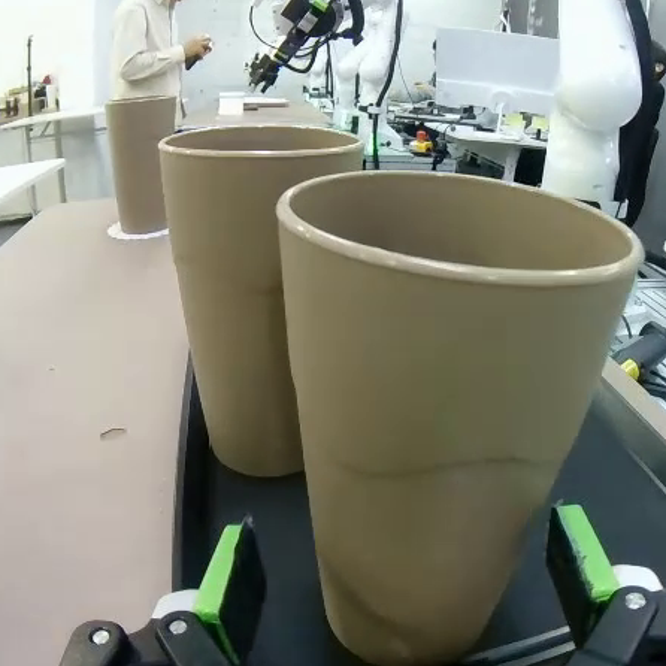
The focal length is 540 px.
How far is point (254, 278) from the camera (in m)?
0.197
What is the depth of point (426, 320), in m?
0.093
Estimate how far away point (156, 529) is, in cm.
22.1
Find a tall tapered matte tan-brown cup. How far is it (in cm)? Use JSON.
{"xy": [456, 303], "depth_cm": 9.1}
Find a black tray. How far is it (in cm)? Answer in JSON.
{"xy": [660, 520], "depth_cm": 25.1}
